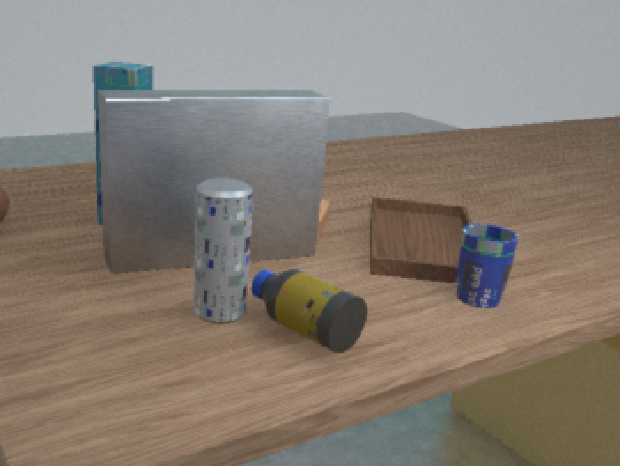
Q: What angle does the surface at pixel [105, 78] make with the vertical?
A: Roughly 0°.
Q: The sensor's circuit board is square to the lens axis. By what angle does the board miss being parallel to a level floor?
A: Roughly 70°.
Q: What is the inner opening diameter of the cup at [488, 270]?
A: Roughly 4.9cm.
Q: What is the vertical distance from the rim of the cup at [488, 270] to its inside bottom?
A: Roughly 7.4cm.
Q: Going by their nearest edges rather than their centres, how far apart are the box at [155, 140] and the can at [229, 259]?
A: Roughly 9.0cm.
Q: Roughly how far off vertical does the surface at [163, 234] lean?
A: Roughly 0°.
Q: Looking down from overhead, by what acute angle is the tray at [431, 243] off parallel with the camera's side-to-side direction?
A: Roughly 85°.
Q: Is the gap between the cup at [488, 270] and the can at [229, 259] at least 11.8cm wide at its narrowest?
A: Yep.
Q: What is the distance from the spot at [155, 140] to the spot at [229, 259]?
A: Roughly 16.8cm.
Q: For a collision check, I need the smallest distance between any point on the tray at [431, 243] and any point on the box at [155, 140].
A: Roughly 6.7cm.
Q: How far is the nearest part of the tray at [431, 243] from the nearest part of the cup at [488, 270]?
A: Roughly 0.8cm.
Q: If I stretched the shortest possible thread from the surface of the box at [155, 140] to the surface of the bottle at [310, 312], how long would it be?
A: Roughly 10.9cm.
